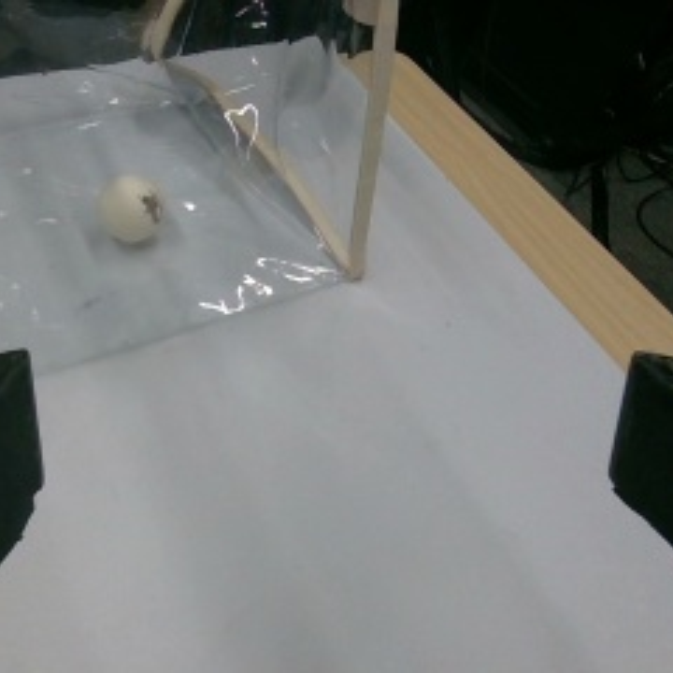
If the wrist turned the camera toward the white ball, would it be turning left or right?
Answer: left
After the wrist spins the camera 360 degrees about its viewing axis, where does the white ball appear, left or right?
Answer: left
